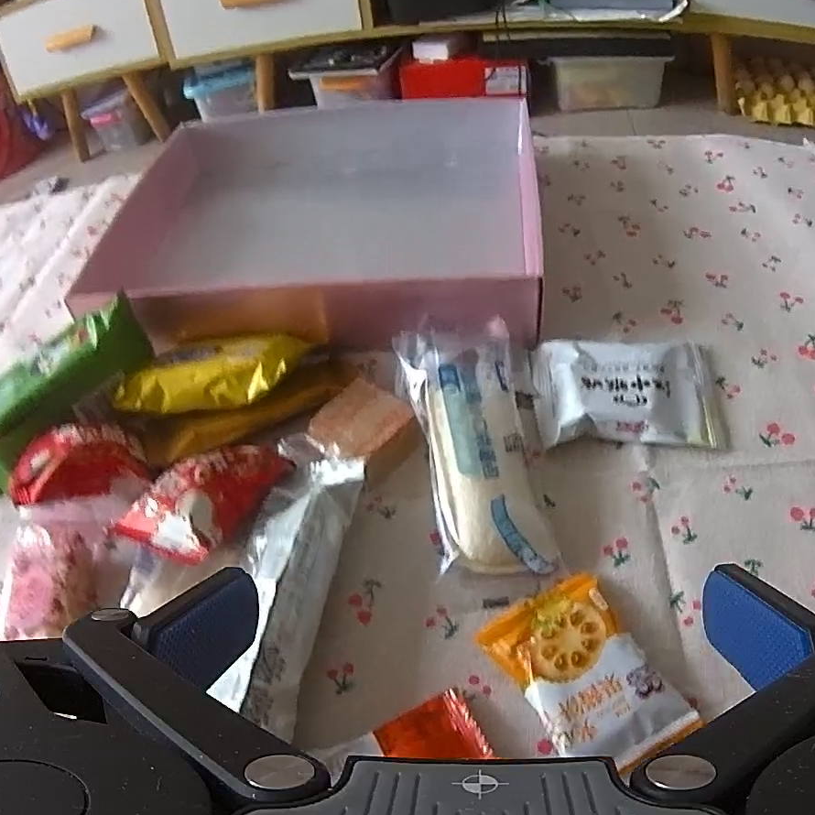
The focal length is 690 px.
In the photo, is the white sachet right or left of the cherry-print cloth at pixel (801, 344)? left
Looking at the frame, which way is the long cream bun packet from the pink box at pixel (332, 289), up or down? down
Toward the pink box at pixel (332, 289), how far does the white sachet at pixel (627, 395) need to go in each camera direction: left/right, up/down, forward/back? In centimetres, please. 13.3 left, 4.9 up, 1.5 forward
